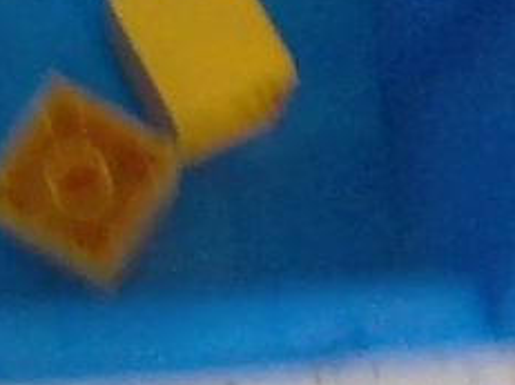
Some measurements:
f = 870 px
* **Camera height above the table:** 22.5 centimetres
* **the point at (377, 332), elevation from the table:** 5.8 centimetres
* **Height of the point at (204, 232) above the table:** 0.0 centimetres
